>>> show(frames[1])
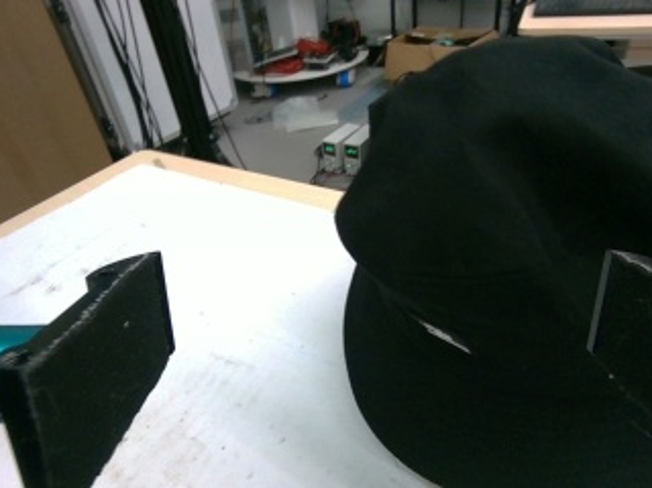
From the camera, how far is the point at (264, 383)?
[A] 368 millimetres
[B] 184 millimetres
A
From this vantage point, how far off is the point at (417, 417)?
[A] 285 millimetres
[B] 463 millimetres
A
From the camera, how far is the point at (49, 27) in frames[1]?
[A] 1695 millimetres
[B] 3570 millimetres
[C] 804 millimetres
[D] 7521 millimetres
A
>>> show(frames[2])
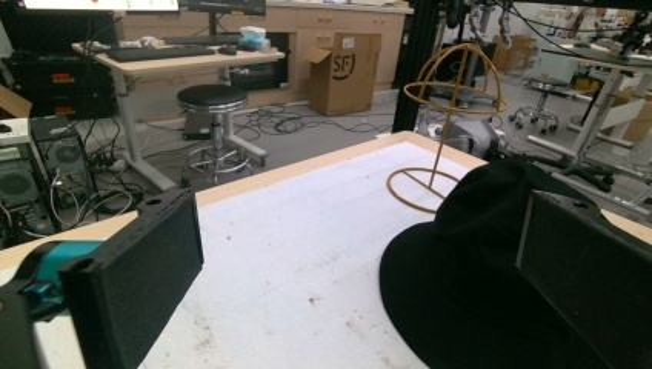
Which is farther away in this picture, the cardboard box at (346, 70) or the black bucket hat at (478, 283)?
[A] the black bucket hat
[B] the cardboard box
B
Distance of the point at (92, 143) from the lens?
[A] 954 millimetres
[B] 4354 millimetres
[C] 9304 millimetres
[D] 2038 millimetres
D
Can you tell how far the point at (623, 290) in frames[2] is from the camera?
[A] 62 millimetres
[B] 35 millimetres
A
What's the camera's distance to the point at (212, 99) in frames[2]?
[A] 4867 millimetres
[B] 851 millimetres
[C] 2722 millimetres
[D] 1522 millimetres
D
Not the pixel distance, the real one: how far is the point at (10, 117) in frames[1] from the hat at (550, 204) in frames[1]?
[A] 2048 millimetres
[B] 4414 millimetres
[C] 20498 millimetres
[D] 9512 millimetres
A
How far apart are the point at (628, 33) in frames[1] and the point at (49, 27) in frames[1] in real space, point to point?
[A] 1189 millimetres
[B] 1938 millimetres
B
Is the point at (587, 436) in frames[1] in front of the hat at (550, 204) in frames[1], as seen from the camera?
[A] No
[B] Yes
A
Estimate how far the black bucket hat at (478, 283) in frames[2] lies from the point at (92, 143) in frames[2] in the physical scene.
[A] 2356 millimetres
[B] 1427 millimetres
A
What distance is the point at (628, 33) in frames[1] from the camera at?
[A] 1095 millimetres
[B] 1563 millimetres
A
